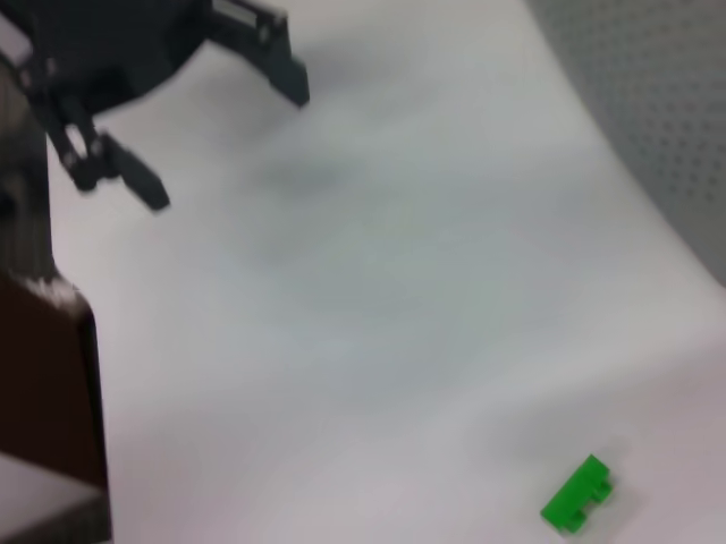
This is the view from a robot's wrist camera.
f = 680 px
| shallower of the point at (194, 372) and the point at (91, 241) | The point at (194, 372). |
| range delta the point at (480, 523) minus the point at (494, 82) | -110 mm. |
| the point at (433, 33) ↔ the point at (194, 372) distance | 250 mm. |
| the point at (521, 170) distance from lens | 366 mm. |
